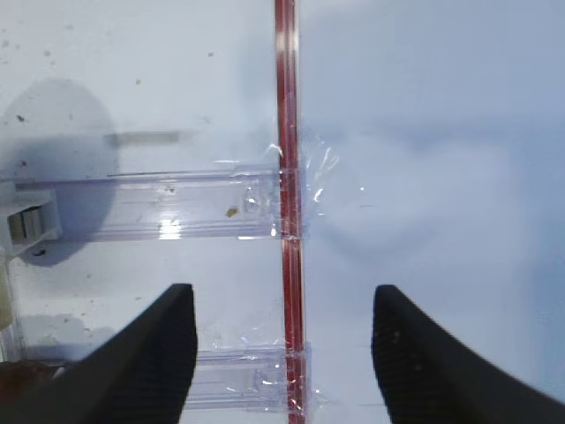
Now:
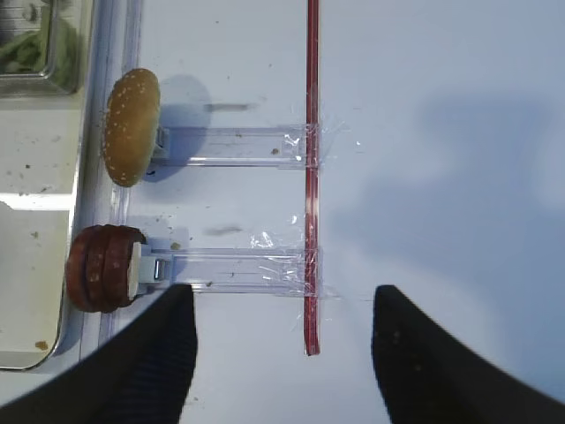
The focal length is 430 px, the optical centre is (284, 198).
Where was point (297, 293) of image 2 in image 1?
[277, 407]
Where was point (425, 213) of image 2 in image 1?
[461, 296]
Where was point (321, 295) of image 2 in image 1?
[311, 406]
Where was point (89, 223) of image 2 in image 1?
out of view
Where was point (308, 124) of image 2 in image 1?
[283, 168]
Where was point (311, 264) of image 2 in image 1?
[295, 372]
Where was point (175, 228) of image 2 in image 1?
[94, 329]
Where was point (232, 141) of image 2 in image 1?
[161, 198]
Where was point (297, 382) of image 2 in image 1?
out of view
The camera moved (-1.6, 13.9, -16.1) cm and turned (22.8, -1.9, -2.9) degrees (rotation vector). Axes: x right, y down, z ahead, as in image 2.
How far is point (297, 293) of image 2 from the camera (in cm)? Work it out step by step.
Same point in image 1: (277, 407)
Lens distortion: small
With the camera's turn undone = (277, 407) rotated by (-22.8, 1.9, 2.9) degrees = (272, 687)
Parallax in y = 687 − 293 = 394 px
Pixels from centre = 687 − 198 = 489 px
Depth = (focal length × move down − pixels from centre × move ahead) ÷ parallax = (430 × 13.9 − 489 × (-16.1)) ÷ 394 = (5977 − (-7872.9)) ÷ 394 = 13849.9 ÷ 394 = 35.2 cm
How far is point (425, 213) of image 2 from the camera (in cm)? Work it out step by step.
Same point in image 1: (461, 296)
Lens distortion: small
With the camera's turn undone = (461, 296) rotated by (-22.8, 1.9, 2.9) degrees = (506, 522)
Parallax in y = 522 − 213 = 309 px
Pixels from centre = 522 − 198 = 324 px
Depth = (focal length × move down − pixels from centre × move ahead) ÷ parallax = (430 × 13.9 − 324 × (-16.1)) ÷ 309 = (5977 − (-5216.4)) ÷ 309 = 11193.4 ÷ 309 = 36.2 cm
